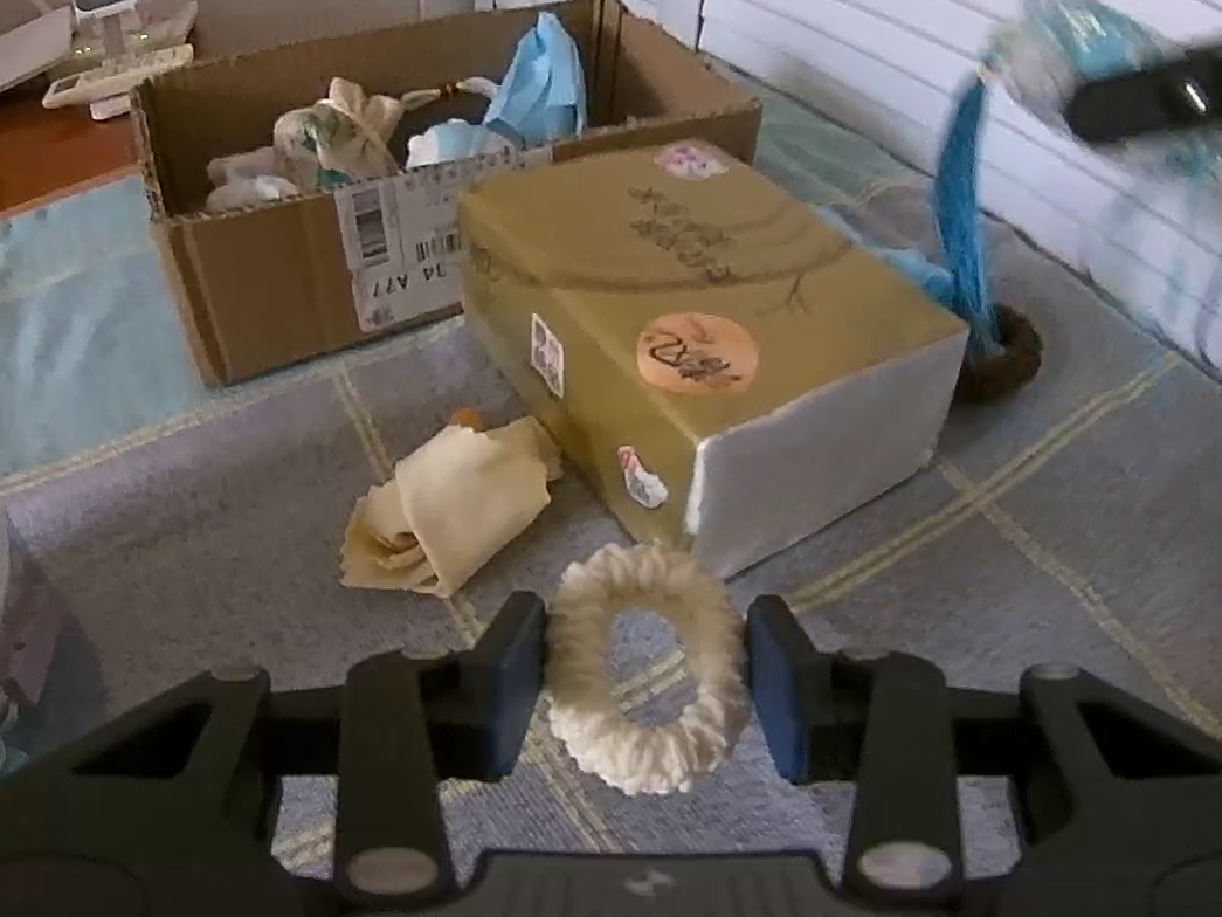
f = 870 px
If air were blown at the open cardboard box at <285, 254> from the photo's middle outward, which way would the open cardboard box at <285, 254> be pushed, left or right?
left
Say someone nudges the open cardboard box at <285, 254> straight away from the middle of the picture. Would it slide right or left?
left
